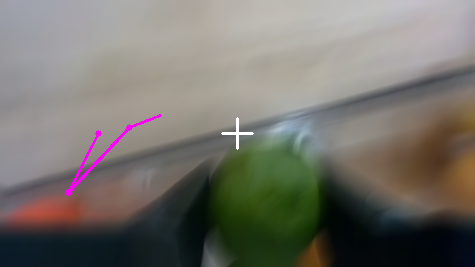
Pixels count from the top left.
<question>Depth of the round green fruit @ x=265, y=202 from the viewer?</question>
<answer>The round green fruit @ x=265, y=202 sits about 3.1 inches away.</answer>
